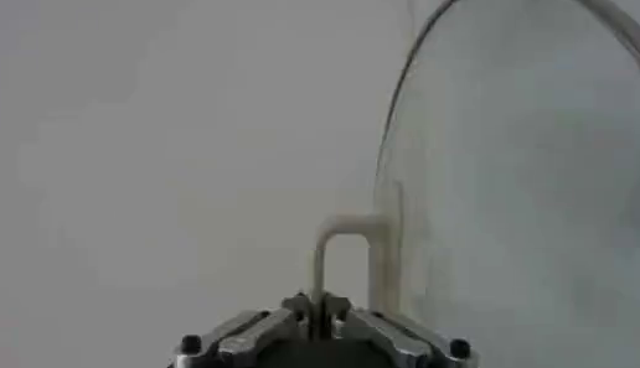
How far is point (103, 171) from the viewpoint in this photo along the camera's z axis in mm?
557

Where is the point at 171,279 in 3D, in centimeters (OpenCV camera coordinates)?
(-22.0, 14.1, 58.7)

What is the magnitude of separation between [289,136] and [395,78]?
15.8 centimetres

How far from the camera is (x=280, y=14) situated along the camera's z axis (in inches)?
20.86

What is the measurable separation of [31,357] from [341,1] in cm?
69.8

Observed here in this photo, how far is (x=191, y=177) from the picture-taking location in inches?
22.19

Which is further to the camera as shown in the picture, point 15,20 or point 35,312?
point 35,312

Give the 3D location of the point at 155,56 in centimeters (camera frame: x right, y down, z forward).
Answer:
(-21.8, -16.9, 53.3)

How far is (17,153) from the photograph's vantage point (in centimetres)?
54.7

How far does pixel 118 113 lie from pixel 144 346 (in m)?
0.35

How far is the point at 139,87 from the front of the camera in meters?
0.54

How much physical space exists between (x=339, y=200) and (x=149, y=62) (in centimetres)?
31.5

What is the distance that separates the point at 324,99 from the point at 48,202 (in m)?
0.42

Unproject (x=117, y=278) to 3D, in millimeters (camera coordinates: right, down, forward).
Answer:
(-302, 140, 583)

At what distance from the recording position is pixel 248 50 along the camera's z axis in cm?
53.6

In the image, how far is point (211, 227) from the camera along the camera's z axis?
1.892ft

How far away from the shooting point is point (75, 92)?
0.54 metres

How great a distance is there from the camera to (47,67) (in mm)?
529

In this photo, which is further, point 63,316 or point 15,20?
point 63,316

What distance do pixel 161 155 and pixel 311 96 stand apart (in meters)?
0.22

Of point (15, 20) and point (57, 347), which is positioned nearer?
point (15, 20)
